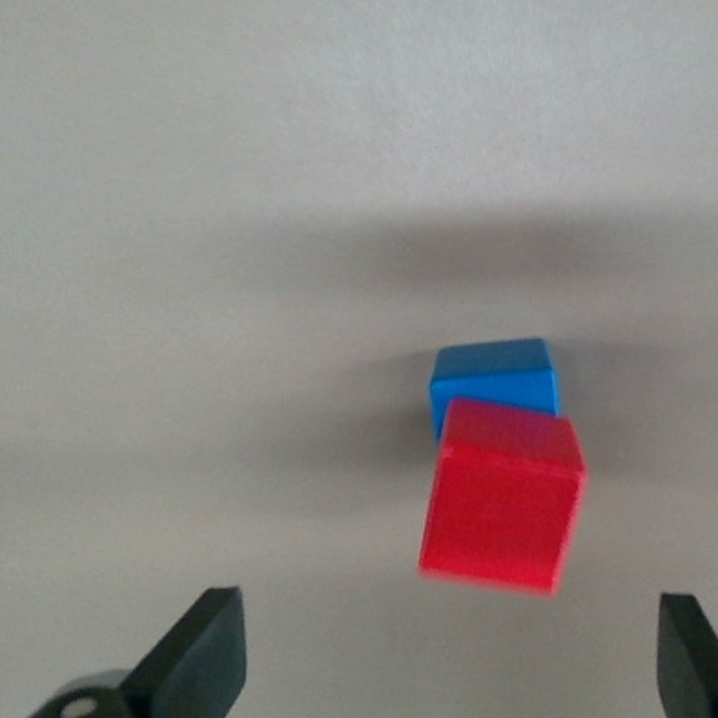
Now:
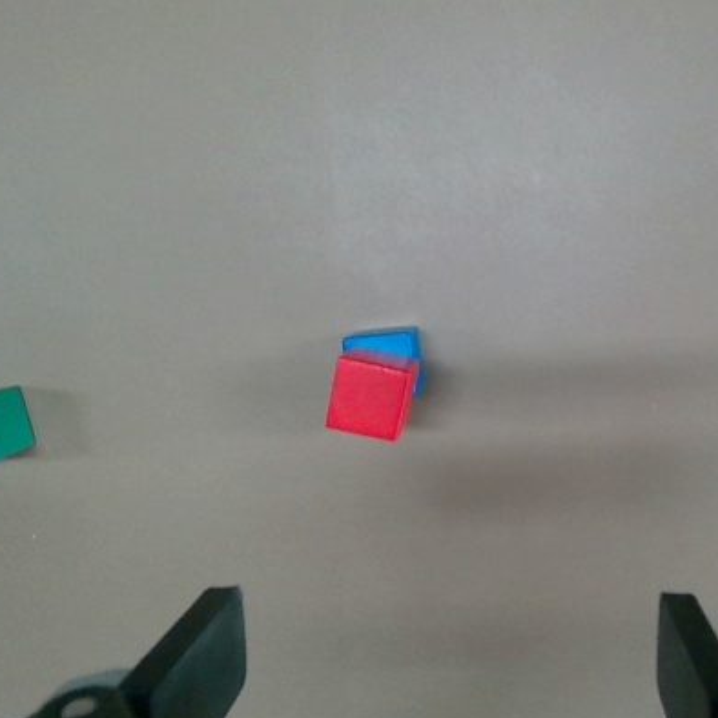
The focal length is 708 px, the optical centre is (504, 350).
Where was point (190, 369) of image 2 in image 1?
[160, 414]
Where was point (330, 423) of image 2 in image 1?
[430, 565]
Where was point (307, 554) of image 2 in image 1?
[364, 684]
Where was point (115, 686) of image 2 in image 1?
on the gripper
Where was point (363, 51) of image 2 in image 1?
out of view
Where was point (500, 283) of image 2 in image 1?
[689, 267]
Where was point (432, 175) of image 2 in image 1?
[579, 74]
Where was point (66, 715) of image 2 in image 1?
on the gripper
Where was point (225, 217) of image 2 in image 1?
[202, 154]
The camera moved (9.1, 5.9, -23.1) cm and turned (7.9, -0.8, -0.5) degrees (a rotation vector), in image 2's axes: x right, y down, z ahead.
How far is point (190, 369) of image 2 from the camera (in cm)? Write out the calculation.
In image 1: (160, 414)
Lens distortion: small
Corrected for the turn = (160, 414) rotated by (-7.9, 0.8, 0.5) degrees = (164, 510)
Parallax in y = 510 - 369 = 141 px
Pixels from centre = 510 - 350 = 160 px
Depth = (focal length · move down - pixels from centre · move ahead) / parallax = (708 · 5.9 - 160 · (-23.1)) / 141 = (4177.2 - (-3696)) / 141 = 7873.2 / 141 = 55.8 cm
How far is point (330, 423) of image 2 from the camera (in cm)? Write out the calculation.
In image 1: (430, 565)
Lens distortion: small
Corrected for the turn = (430, 565) rotated by (-7.9, 0.8, 0.5) degrees = (434, 676)
Parallax in y = 676 - 423 = 253 px
Pixels from centre = 676 - 350 = 326 px
Depth = (focal length · move down - pixels from centre · move ahead) / parallax = (708 · 5.9 - 326 · (-23.1)) / 253 = (4177.2 - (-7530.6)) / 253 = 11707.8 / 253 = 46.3 cm
